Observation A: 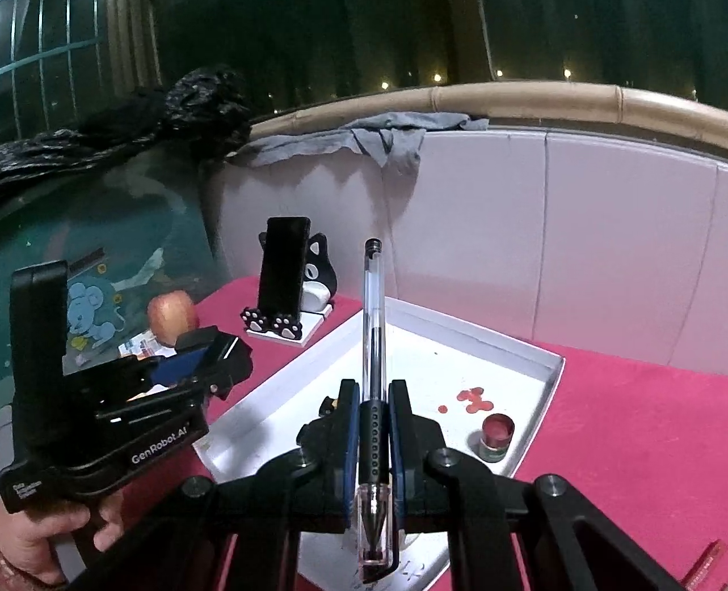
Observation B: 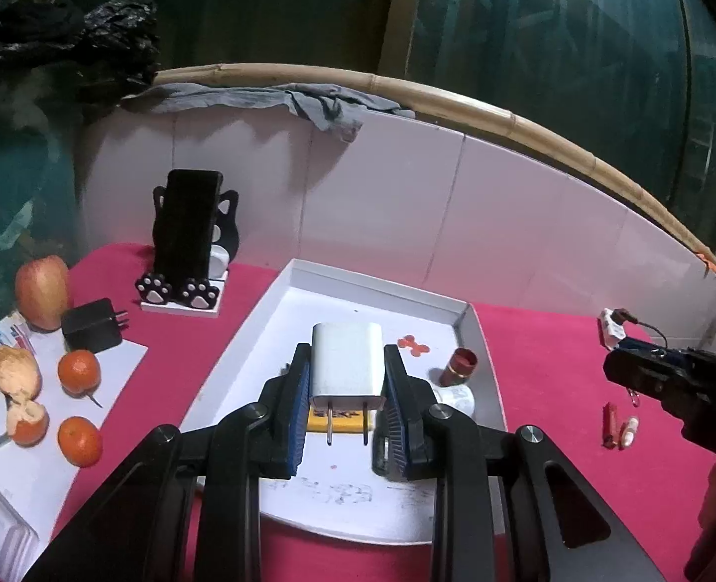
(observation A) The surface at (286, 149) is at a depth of 45.8 cm.
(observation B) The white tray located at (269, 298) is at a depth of 33.0 cm.
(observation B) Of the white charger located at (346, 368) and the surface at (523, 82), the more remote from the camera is the surface at (523, 82).
